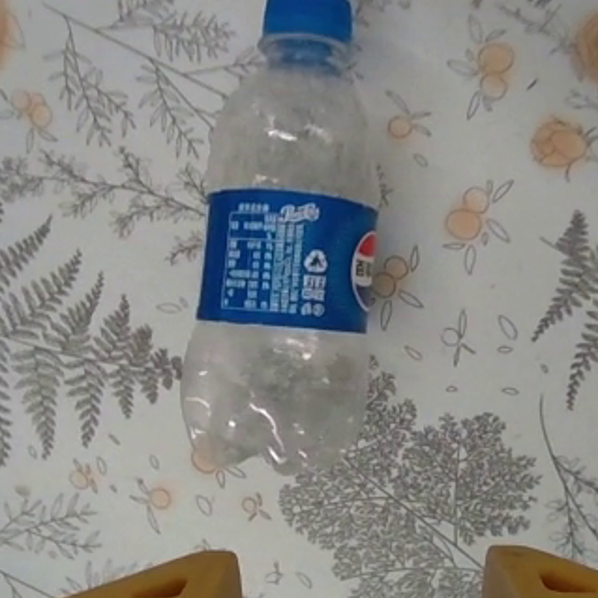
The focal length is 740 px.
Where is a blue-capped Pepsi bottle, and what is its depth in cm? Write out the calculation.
Location: (274, 379)
Opposite edges: (208, 222), (374, 235)
Size in pixels = sqrt((374 - 208)**2 + (235 - 222)**2) = 167 px
True size ~ 5.3 cm
Distance from the camera = focal length * true size / size in pixels = 740 * 5.3 / 167 = 23.5 cm
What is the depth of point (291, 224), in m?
0.223
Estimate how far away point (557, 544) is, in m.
0.273
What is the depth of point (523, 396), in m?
0.273
